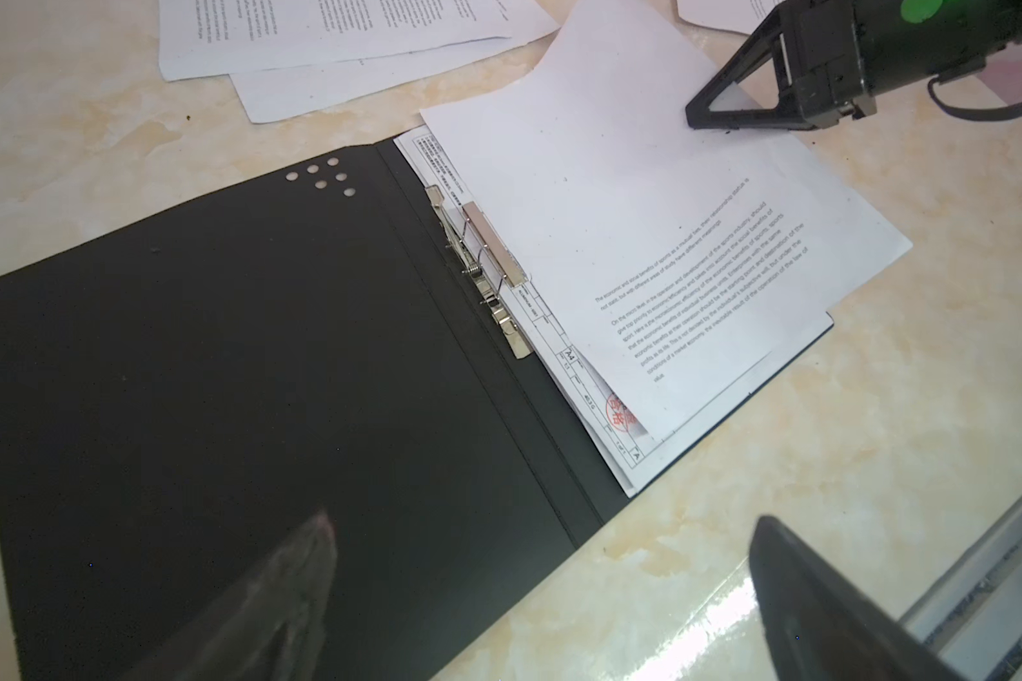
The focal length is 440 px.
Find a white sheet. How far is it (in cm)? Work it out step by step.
Location: (603, 176)
Edges: (549, 52), (783, 345)
Apparent size = sqrt((783 - 549)^2 + (345 - 52)^2) = 375 px
Actual size ≈ 31.4 cm
Depth = focal length * actual size / apparent size = 440 * 31.4 / 375 = 36.8 cm
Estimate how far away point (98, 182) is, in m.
0.298
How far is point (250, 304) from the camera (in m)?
0.270
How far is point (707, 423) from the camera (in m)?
0.281
